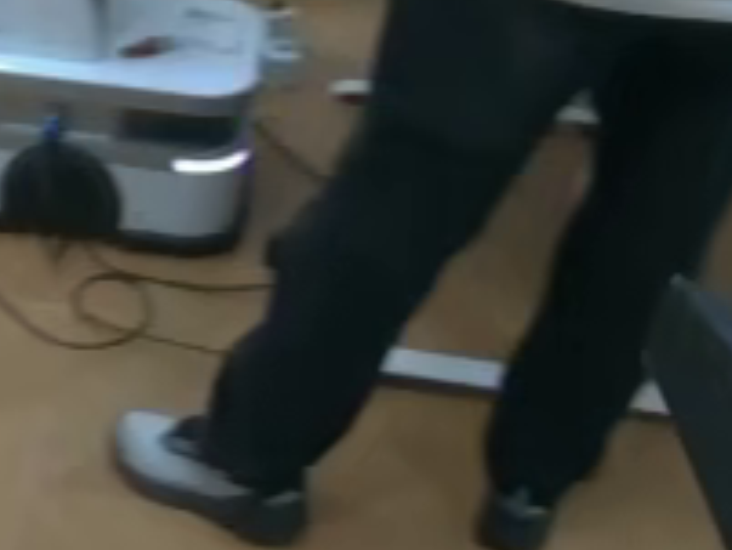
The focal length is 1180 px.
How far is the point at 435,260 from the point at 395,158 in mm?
117

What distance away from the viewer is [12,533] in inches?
52.65

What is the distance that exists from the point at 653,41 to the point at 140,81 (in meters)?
0.83

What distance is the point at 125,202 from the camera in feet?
6.08

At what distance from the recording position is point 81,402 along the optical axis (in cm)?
156.5

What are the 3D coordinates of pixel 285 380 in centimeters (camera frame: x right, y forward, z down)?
(-8.8, 127.5, 11.3)

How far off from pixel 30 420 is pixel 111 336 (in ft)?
0.75

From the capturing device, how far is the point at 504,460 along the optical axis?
1.45 metres

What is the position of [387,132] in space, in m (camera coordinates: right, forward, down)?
(0.015, 1.148, -0.132)

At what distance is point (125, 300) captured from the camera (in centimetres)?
178.6

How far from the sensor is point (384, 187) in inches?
45.83

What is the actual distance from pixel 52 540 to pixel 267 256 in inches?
28.06

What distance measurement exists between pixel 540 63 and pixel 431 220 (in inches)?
6.86

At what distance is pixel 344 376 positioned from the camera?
1.27 m

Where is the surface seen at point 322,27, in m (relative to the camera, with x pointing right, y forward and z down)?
(-0.116, 2.894, -0.587)

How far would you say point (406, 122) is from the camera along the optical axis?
1.13 m

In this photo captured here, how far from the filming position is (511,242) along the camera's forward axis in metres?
2.15

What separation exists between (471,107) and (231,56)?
2.866ft
